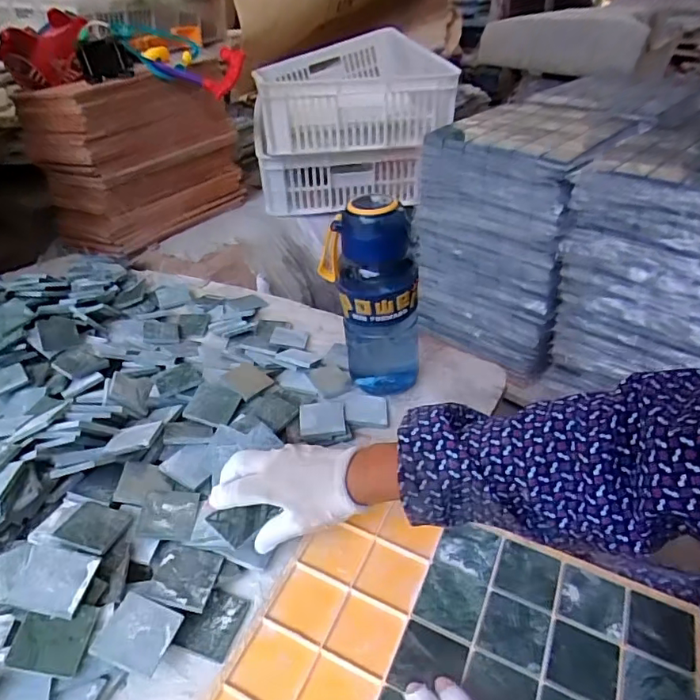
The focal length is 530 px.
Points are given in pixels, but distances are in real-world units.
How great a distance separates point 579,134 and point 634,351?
42.8 centimetres

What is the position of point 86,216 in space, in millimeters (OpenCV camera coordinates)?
(-538, -272, 1087)

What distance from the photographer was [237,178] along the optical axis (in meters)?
1.382

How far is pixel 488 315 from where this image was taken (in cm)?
120.3

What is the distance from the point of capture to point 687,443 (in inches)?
12.23

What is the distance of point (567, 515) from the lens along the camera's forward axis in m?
0.391

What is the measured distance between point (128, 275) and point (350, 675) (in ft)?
2.548

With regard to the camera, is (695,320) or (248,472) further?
(695,320)

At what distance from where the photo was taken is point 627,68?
147.1 cm

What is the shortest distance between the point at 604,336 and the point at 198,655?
0.874 metres

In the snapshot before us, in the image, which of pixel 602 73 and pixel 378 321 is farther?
pixel 602 73

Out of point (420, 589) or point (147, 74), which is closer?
point (420, 589)

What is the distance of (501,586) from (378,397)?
0.252 meters

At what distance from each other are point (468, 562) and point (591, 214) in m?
0.682

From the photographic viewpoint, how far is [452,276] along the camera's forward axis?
1.235 m

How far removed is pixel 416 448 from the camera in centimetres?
40.3

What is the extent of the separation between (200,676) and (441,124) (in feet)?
3.718

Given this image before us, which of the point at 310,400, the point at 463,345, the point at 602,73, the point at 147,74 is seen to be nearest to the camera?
the point at 310,400

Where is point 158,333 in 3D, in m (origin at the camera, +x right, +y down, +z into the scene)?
(-0.270, -0.023, 0.751)

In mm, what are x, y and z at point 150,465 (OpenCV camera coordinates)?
(-195, 113, 521)

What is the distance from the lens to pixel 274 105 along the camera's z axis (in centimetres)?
122.2

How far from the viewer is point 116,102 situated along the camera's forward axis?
1.034 meters

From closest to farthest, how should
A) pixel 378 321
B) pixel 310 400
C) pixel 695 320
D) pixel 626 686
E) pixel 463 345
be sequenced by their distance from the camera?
pixel 626 686, pixel 378 321, pixel 310 400, pixel 695 320, pixel 463 345
